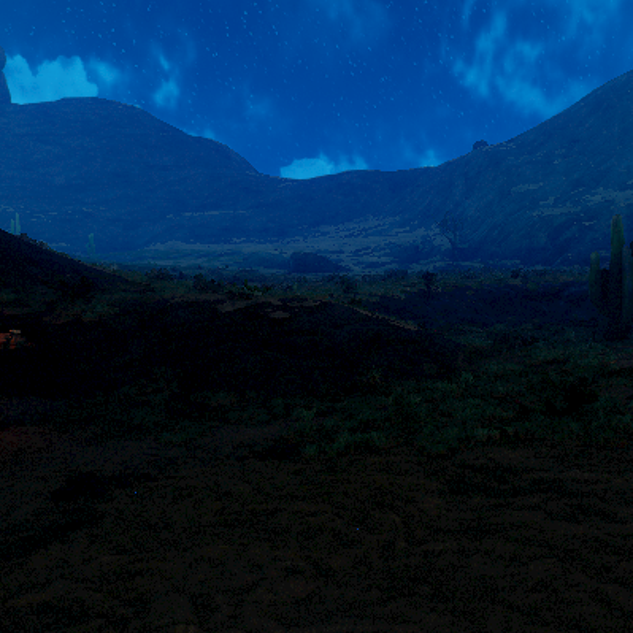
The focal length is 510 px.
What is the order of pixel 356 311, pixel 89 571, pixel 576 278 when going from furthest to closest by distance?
pixel 576 278
pixel 356 311
pixel 89 571

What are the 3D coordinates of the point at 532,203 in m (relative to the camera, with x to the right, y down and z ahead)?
(27.54, -14.25, 62.56)

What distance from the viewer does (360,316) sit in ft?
38.4

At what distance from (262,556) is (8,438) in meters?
6.00

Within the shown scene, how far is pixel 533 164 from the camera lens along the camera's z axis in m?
74.8

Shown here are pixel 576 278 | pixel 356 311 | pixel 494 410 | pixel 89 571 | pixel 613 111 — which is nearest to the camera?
pixel 89 571

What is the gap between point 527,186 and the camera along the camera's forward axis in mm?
68200

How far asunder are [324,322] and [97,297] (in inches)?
195

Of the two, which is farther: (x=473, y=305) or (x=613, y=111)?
(x=613, y=111)

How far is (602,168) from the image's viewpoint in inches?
2497

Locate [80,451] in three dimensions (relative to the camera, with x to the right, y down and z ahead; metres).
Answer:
(-2.93, 1.71, 6.65)

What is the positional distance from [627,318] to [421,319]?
7832 mm

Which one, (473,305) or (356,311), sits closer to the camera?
(356,311)

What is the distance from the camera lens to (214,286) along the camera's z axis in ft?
48.9

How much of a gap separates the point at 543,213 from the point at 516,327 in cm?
4256

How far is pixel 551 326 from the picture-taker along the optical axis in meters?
20.7

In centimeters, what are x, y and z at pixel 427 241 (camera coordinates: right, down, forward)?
(1610, -1057, 7175)

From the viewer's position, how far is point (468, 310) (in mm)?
22385

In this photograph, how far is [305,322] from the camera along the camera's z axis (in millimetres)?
10776

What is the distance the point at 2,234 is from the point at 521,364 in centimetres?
1346

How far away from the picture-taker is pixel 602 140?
70688mm

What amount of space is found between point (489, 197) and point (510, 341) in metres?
64.2
